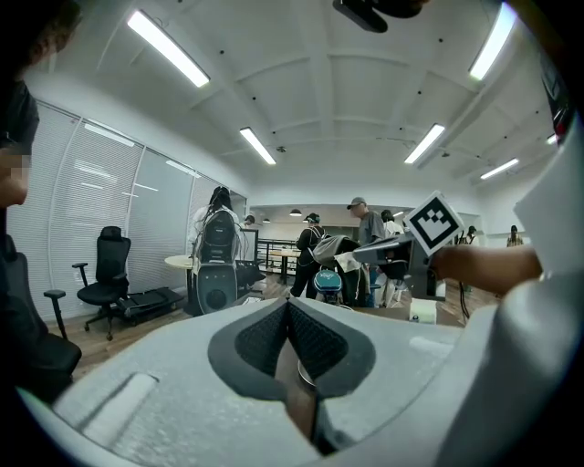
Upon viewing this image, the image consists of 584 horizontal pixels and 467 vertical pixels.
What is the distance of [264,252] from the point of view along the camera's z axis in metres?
4.477

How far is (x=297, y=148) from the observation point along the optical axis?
3581 millimetres

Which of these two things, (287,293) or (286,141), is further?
(286,141)

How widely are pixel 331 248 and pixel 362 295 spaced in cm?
37.5

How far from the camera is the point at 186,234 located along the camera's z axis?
7.499 ft

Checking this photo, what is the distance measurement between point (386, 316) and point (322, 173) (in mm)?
4026

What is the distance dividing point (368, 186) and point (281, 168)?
8.924 feet

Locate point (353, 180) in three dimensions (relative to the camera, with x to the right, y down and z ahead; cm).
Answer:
(184.2, -152.9, 367.0)

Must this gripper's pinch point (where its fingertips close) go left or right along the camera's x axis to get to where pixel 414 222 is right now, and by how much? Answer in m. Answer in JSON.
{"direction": "right", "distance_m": 0.162}

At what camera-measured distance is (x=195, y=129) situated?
208.0 centimetres

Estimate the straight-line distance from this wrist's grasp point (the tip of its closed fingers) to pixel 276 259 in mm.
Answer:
4380

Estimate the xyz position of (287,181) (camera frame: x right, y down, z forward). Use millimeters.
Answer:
(-80, -1582, 4153)

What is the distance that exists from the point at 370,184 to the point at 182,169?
4.560 meters

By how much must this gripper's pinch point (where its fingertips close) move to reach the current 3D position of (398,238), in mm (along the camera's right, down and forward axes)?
(179, -43, 93)

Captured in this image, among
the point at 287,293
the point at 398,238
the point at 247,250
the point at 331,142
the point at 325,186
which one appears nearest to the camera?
the point at 398,238

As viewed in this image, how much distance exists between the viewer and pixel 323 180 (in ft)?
12.752

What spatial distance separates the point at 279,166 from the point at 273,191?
885mm

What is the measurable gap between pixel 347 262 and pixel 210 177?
337.0 cm

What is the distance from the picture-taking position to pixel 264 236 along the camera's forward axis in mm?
5457

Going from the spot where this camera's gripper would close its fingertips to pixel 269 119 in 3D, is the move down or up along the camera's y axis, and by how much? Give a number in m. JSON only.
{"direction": "up", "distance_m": 2.606}

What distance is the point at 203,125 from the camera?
7.328 feet

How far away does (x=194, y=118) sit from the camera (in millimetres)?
1972

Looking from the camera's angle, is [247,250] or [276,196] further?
[276,196]

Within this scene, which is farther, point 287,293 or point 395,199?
point 395,199

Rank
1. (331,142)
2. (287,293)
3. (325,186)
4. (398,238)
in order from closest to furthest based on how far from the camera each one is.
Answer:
(398,238) → (287,293) → (331,142) → (325,186)

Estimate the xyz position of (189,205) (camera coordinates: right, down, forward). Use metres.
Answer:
(-1.954, -0.518, 2.291)

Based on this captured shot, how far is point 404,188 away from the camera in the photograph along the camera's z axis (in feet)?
10.758
